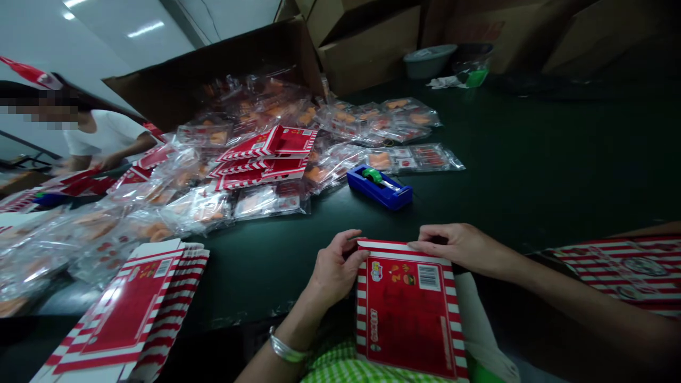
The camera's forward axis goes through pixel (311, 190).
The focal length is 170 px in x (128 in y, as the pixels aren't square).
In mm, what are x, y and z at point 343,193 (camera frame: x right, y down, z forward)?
(87, 12, 459)

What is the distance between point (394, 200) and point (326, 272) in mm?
224

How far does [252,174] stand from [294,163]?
151 mm

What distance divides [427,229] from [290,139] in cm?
44.2

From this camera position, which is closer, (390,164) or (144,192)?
(390,164)

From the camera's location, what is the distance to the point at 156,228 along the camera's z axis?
47.2cm

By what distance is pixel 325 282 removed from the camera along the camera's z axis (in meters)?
0.222

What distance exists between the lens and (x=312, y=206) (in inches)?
17.65

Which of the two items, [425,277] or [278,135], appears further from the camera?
[278,135]

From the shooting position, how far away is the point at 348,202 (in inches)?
17.13

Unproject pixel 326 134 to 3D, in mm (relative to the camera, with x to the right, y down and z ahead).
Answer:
(53, -270, 610)

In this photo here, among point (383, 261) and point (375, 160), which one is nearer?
point (383, 261)

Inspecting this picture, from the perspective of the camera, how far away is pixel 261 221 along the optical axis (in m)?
0.451

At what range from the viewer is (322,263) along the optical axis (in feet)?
0.794

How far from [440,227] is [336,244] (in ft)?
0.489

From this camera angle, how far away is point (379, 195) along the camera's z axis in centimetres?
36.1

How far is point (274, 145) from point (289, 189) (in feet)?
0.528

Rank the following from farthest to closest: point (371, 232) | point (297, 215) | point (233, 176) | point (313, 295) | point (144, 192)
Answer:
point (144, 192) → point (233, 176) → point (297, 215) → point (371, 232) → point (313, 295)

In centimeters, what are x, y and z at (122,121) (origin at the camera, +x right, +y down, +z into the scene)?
(-118.7, -56.9, 104.8)

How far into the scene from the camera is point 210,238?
449mm

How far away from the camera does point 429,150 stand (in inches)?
18.26

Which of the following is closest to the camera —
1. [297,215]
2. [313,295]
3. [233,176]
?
[313,295]

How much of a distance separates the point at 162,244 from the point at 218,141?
0.464 metres
